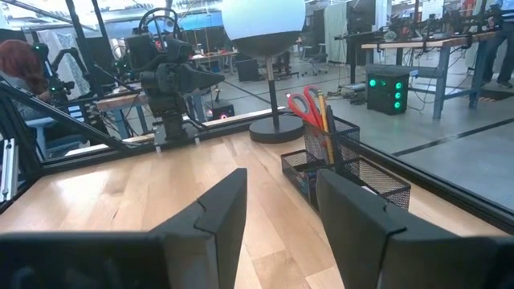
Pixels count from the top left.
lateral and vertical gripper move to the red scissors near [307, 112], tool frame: 8.1 cm right and 5.6 cm down
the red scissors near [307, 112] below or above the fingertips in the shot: above
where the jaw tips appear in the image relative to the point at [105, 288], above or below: above
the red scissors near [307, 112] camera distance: 47.4 cm
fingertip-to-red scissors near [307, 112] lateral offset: 8.1 cm right
